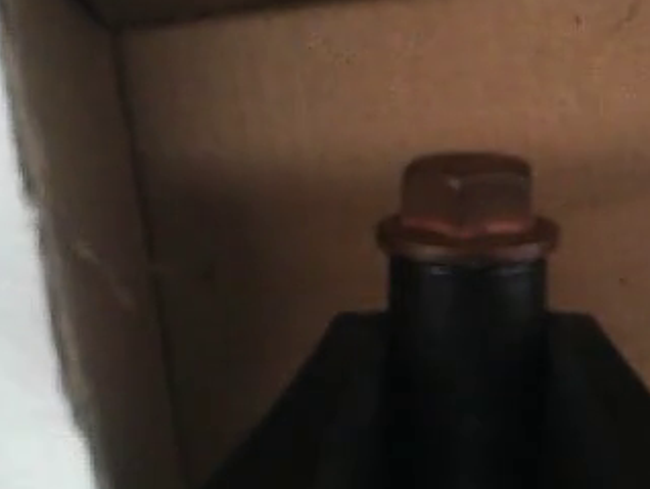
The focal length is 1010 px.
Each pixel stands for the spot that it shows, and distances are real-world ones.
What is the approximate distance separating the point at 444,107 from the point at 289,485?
12.0 cm

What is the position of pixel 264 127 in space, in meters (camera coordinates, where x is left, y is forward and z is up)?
(0.011, 0.190, 0.022)

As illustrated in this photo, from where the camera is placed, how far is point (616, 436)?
0.09 metres

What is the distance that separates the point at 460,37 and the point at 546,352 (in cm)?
9.9

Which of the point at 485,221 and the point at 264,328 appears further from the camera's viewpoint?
the point at 264,328

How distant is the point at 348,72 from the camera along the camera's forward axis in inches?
7.51

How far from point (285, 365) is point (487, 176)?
95mm

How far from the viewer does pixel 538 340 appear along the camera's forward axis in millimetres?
105

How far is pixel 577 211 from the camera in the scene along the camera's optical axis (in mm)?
192

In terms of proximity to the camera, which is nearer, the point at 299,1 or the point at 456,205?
the point at 456,205

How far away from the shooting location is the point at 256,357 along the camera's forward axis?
0.626 ft

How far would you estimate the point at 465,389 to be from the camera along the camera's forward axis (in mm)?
104

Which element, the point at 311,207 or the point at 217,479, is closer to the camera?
the point at 217,479

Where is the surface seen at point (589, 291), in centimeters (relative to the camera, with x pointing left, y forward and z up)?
(-5.1, 19.2, -0.9)

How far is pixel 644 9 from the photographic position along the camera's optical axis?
7.58 inches

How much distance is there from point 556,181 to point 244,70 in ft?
0.21

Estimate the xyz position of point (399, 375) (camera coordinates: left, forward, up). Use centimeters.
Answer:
(-0.8, 10.7, -1.4)

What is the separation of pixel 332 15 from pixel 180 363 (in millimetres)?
69

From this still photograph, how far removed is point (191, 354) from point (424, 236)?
9.3 cm

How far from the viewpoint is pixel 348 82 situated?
0.626 ft

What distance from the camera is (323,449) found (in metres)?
0.09
